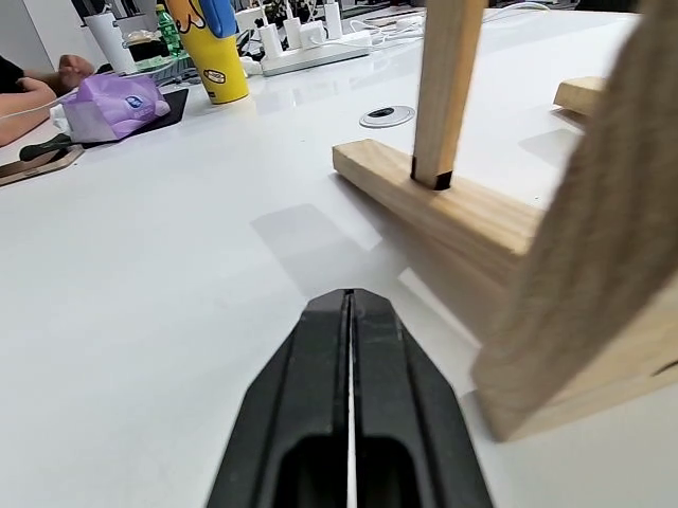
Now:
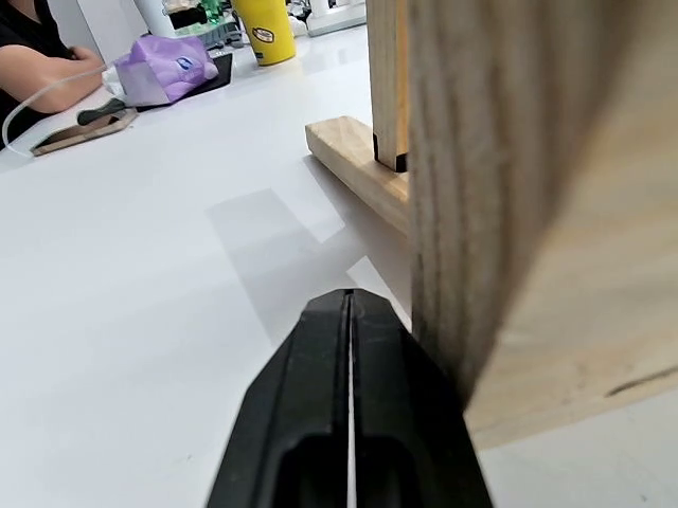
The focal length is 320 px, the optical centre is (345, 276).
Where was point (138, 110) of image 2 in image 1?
[84, 147]
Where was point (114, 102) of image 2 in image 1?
[61, 137]
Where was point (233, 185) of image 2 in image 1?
[168, 231]
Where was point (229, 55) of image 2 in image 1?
[185, 91]
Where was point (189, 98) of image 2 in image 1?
[138, 135]
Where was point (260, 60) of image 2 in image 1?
[212, 99]
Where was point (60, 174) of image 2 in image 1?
out of view
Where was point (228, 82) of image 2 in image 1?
[179, 119]
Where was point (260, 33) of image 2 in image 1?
[211, 74]
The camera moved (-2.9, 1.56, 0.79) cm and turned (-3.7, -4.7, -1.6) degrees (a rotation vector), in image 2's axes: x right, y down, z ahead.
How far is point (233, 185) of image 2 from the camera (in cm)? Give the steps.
Same point in image 1: (168, 231)
Lens distortion: small
Corrected for the turn = (168, 231) rotated by (3.7, 4.7, 1.6) degrees = (201, 208)
Parallax in x = 201 - 233 = -32 px
Pixels from centre = 201 - 345 = -144 px
Depth = (focal length * move right - pixels from centre * move ahead) / parallax = (320 * (-2.9) - (-144) * 0.79) / (-32) = (-928 - (-113.76)) / (-32) = -814.24 / (-32) = 25.4 cm
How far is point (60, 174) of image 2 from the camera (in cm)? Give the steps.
Same point in image 1: out of view, so can't triangulate
Depth by eye ~ 36.7 cm
